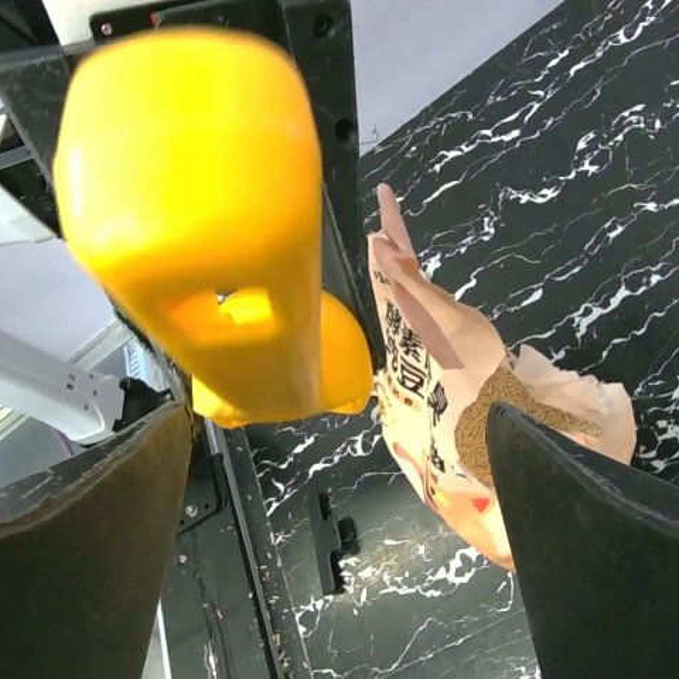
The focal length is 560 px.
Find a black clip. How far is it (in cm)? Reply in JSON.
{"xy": [334, 536], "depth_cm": 54.7}
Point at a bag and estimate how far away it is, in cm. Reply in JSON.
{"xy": [447, 434], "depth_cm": 31.5}
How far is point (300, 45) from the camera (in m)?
0.174
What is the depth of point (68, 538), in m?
0.083
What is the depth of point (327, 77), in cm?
18.0
